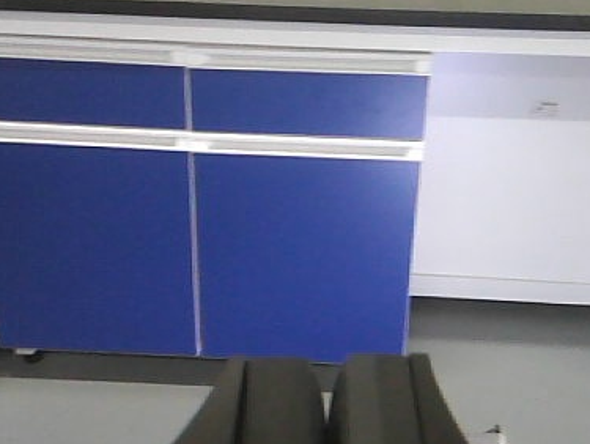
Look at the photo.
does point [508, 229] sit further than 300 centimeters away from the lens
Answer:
No.
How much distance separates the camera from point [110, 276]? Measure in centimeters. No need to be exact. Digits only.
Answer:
143
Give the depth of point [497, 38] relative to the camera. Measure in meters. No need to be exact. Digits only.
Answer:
1.16
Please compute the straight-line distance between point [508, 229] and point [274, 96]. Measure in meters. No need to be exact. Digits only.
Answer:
0.73
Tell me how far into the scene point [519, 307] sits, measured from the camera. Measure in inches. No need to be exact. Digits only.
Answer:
71
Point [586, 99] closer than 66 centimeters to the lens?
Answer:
No.
